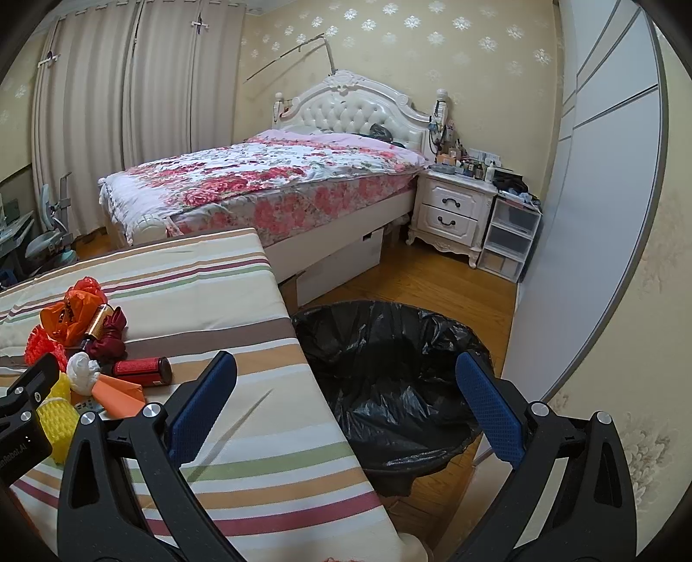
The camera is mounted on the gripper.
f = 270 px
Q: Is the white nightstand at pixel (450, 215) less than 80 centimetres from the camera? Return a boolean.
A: False
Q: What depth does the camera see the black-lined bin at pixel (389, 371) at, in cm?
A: Approx. 37.3 centimetres
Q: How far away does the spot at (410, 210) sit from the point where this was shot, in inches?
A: Approx. 70.0 inches
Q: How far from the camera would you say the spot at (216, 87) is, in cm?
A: Approx. 218.9 centimetres
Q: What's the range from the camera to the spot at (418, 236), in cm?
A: Approx. 181.6 centimetres
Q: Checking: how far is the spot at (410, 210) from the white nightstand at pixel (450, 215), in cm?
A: Approx. 29.2 centimetres
